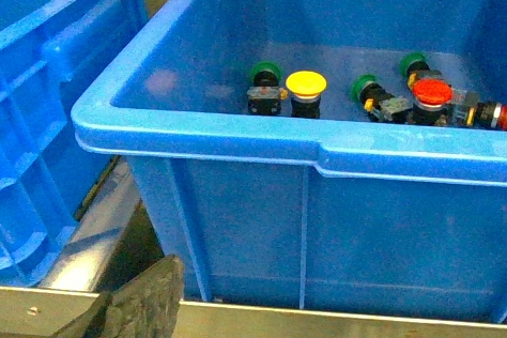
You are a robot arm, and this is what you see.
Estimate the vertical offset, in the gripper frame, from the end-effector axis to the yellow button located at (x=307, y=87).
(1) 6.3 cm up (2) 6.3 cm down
(2)
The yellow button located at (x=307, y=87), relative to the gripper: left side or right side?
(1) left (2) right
(1)
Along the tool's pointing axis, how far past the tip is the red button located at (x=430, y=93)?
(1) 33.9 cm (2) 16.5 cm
(1)
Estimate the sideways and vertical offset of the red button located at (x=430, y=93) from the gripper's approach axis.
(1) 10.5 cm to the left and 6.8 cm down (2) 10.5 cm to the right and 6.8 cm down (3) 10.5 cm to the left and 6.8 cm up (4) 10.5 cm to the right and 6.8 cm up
(2)
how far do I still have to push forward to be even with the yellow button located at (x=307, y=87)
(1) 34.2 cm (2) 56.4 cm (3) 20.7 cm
(1)
